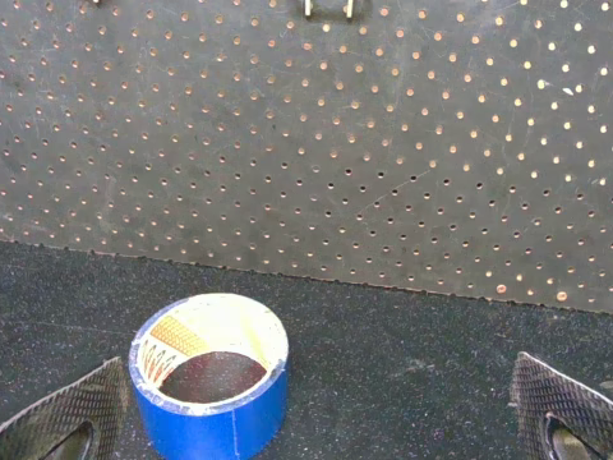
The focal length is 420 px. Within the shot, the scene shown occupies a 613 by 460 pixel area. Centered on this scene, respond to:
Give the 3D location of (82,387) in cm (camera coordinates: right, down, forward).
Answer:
(-4.3, 3.0, 8.0)

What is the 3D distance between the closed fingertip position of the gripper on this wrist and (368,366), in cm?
21.1

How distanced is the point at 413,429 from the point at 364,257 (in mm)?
149

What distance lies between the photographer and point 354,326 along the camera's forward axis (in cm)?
32.9

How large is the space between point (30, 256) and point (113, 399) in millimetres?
370

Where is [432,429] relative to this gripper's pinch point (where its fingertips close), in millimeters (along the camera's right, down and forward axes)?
(74, 92, 155)

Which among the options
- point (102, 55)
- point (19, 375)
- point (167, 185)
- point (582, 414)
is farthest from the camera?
point (167, 185)

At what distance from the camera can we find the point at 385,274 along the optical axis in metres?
0.367

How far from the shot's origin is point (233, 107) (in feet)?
1.072

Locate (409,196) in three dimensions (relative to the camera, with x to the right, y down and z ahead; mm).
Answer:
(83, -27, 334)

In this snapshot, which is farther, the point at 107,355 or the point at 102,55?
the point at 102,55

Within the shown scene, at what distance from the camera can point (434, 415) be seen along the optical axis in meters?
0.262

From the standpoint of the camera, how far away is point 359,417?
10.24 inches

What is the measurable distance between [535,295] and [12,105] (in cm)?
47.0

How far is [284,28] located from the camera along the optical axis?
298mm

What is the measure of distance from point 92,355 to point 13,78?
23.2cm

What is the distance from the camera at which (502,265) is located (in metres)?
0.347

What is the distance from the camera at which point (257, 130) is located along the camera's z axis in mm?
331

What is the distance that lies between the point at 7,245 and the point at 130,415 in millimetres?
251

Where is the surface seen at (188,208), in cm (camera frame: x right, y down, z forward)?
(-10.3, -1.8, 36.9)

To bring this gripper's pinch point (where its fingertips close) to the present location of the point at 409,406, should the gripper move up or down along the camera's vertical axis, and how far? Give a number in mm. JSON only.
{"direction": "down", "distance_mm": 83}

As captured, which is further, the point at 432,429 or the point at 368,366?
the point at 368,366

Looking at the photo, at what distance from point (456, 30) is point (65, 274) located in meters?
0.370

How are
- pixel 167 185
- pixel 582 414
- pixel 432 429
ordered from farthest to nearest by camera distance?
pixel 167 185 > pixel 432 429 > pixel 582 414

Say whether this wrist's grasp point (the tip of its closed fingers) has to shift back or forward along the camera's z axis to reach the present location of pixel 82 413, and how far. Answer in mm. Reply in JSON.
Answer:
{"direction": "back", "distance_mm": 20}

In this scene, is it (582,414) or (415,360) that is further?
(415,360)

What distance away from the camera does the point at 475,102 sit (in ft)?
0.976
